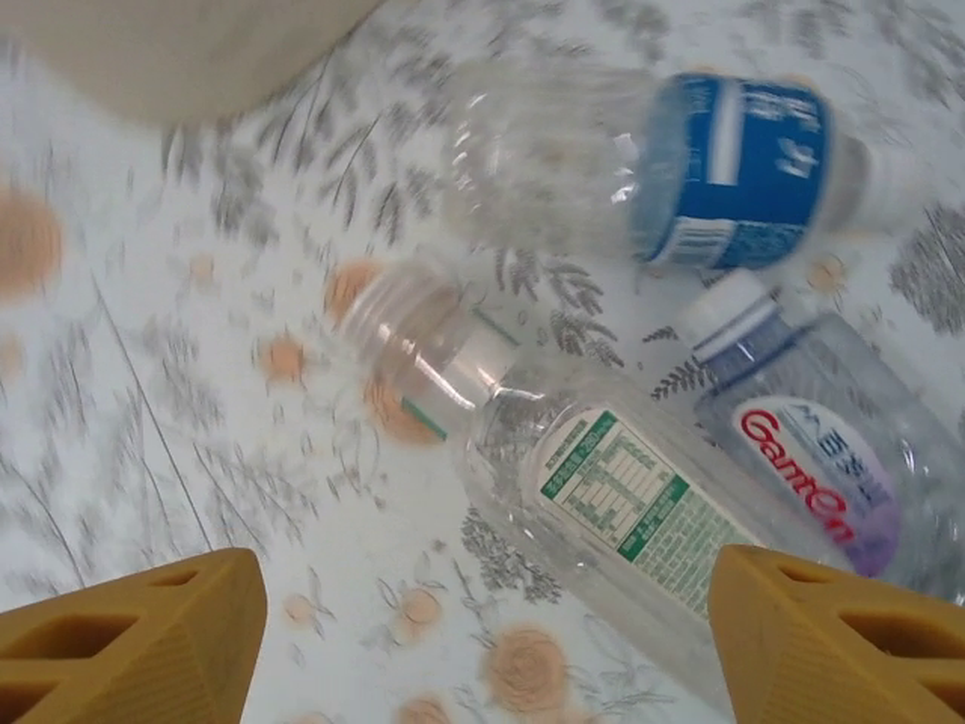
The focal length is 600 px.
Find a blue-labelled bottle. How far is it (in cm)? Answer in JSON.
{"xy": [688, 169], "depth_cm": 18.2}
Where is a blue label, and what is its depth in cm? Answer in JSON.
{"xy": [759, 136], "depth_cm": 17.9}
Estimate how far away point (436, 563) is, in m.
0.211
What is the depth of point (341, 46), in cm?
25.1
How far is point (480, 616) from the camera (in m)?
0.208
